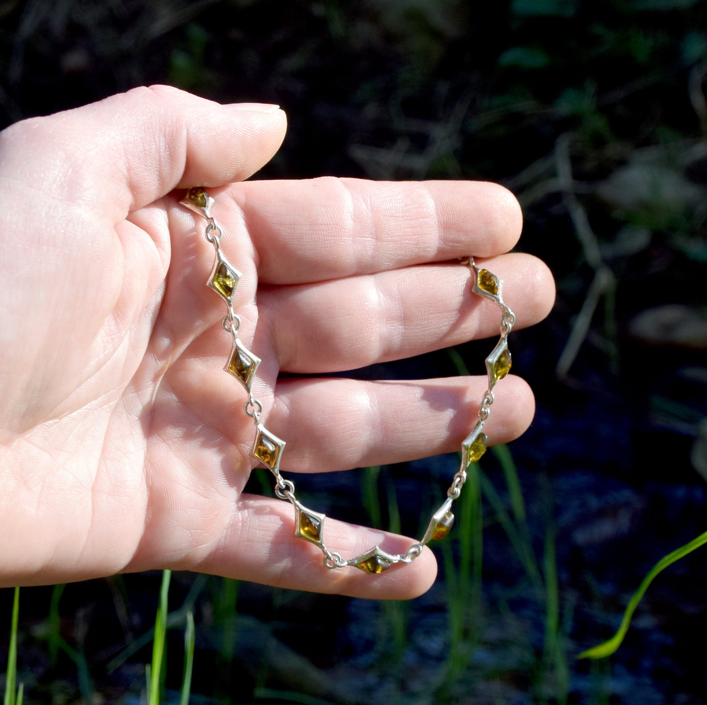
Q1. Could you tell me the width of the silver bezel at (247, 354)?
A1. 9 mm

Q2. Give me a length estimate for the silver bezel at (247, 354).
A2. 14 mm

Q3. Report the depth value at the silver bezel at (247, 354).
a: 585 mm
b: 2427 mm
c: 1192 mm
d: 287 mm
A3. d: 287 mm

